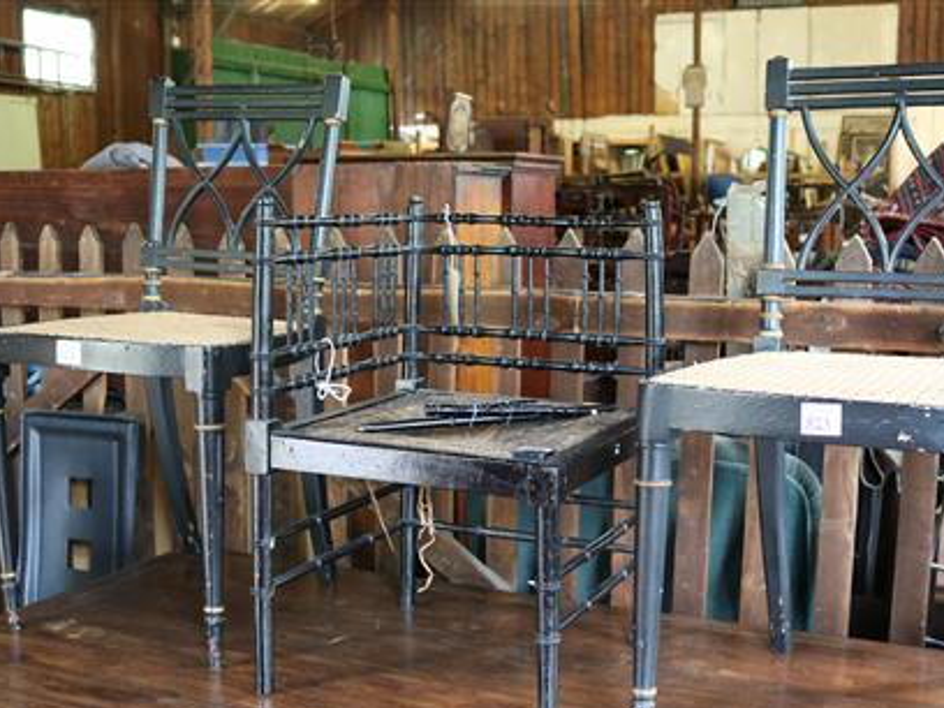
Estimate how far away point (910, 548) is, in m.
2.28
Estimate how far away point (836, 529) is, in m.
2.32
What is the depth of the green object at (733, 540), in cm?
251.0
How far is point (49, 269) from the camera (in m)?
3.15
